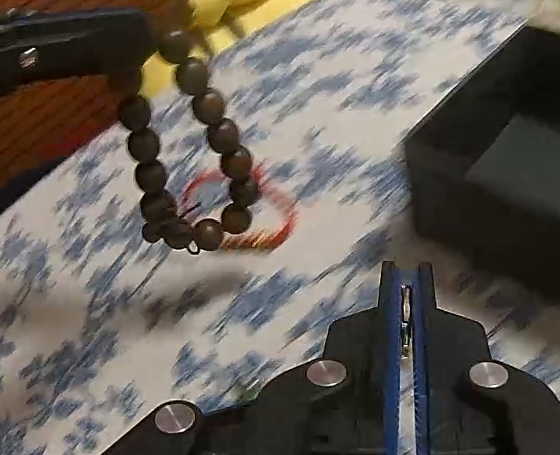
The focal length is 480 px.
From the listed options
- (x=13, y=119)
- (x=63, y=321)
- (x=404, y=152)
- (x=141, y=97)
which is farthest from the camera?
(x=13, y=119)

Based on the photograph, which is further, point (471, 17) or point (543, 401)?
point (471, 17)

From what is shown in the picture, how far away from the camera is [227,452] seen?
0.238ft

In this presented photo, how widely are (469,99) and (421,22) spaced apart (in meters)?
0.194

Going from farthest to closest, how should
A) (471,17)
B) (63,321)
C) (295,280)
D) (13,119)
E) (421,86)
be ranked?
(13,119)
(471,17)
(421,86)
(63,321)
(295,280)

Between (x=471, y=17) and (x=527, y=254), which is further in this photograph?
(x=471, y=17)

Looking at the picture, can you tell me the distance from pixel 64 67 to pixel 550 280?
19.0cm

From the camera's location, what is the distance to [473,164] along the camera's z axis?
0.239 m

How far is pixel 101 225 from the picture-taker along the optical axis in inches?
11.87

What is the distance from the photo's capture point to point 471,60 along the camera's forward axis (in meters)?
0.309

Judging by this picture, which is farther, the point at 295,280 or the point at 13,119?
the point at 13,119

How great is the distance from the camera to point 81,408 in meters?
0.215

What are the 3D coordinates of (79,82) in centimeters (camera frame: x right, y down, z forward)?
(-38.4, -24.7, 81.8)

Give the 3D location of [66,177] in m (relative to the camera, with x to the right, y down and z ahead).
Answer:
(-0.169, -0.032, 0.352)

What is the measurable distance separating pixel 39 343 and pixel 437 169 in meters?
0.232

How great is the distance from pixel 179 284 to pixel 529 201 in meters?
0.175

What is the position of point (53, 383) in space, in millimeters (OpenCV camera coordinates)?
(-123, 84, 228)

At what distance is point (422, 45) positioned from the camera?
1.115 feet

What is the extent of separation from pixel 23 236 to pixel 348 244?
239 millimetres

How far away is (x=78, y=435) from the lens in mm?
205

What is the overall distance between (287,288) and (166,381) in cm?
7.3

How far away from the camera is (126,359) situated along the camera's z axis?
227mm

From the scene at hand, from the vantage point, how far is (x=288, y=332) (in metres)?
0.213
